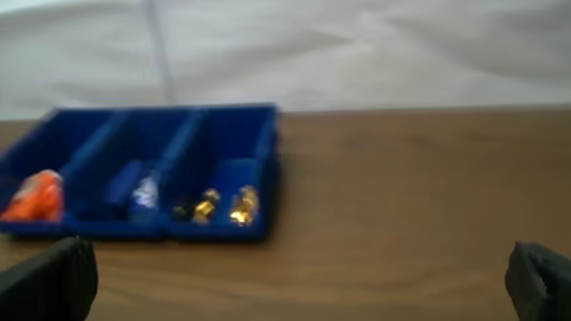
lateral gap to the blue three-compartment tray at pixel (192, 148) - left: 0.134 m
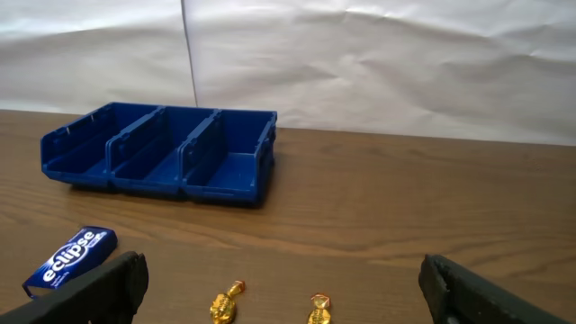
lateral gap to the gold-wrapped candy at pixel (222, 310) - left: 0.058 m
